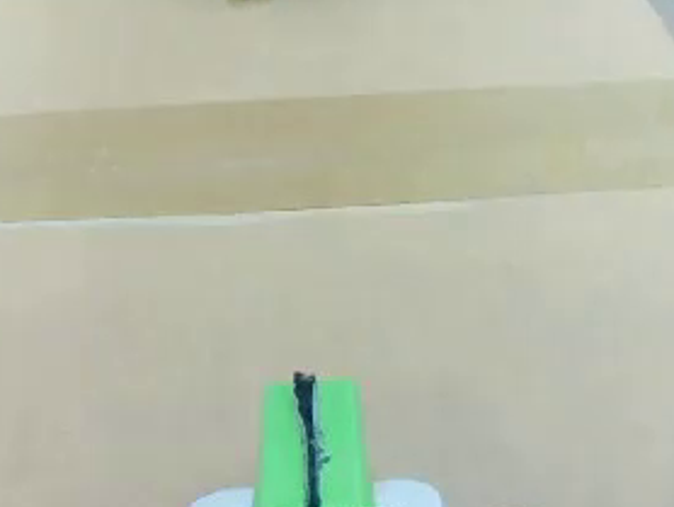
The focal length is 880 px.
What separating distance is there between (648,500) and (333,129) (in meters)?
0.13

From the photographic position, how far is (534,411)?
17.9 centimetres

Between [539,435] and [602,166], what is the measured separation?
0.286ft

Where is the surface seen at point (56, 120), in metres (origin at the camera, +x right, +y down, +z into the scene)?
(-0.084, -0.040, 0.253)

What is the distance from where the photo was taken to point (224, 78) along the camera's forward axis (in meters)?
0.27

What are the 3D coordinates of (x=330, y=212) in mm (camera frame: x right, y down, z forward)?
(-1, -10, 222)

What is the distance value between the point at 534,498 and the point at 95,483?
0.284 ft

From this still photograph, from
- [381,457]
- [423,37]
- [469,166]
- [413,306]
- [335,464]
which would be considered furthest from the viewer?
[423,37]

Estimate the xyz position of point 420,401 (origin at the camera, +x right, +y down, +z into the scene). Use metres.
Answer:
(0.018, 0.031, 0.182)

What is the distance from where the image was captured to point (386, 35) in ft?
0.92

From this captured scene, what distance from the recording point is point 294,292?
0.668 feet

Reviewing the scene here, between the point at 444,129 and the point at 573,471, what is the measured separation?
0.360ft

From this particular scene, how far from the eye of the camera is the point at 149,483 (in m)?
0.17

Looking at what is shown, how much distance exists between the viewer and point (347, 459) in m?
0.12

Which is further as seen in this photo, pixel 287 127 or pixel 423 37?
pixel 423 37

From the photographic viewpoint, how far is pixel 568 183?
0.23m

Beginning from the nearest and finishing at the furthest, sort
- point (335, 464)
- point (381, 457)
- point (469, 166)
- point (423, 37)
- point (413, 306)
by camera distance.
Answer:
point (335, 464), point (381, 457), point (413, 306), point (469, 166), point (423, 37)

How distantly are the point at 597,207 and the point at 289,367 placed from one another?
91 millimetres

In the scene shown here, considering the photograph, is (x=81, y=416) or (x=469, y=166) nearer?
(x=81, y=416)

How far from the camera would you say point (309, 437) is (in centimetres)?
13.0

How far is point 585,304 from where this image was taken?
0.20 m

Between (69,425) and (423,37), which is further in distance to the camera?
(423,37)

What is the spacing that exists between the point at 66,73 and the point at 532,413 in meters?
0.18
